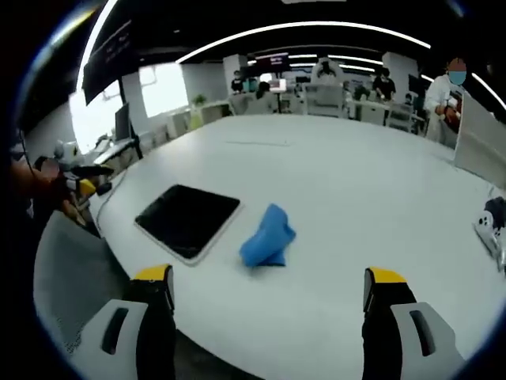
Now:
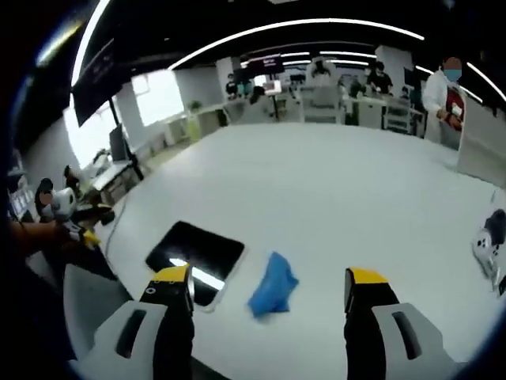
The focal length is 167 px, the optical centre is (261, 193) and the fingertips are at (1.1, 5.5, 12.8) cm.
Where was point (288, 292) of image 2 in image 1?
[284, 244]
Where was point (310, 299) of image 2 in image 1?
[309, 255]
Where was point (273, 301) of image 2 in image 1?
[267, 252]
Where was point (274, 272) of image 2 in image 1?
[270, 223]
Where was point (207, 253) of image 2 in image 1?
[200, 209]
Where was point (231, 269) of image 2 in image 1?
[223, 223]
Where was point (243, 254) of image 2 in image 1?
[238, 209]
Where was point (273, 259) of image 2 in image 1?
[270, 210]
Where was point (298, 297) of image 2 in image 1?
[295, 252]
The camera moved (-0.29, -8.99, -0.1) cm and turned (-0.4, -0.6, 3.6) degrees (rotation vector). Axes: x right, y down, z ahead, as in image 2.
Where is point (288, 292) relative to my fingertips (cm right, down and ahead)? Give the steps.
Same point in image 1: (284, 244)
Lens distortion: too large to triangulate
Depth ≈ 23.4 cm
Right of the camera ≈ 4.3 cm
Down from the camera ≈ 16.0 cm
Offset = (right, down, depth) − fingertips = (4.3, 16.0, 23.4) − (1.1, 5.5, 12.8) = (3.2, 10.5, 10.6) cm
If I closed now, would that point be between the fingertips? no
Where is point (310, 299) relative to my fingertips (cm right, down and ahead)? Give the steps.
Same point in image 1: (309, 255)
Lens distortion: too large to triangulate
Depth ≈ 22.5 cm
Right of the camera ≈ 8.0 cm
Down from the camera ≈ 17.3 cm
Offset = (right, down, depth) − fingertips = (8.0, 17.3, 22.5) − (1.1, 5.5, 12.8) = (6.9, 11.8, 9.7) cm
If I closed now, would that point be between the fingertips? no
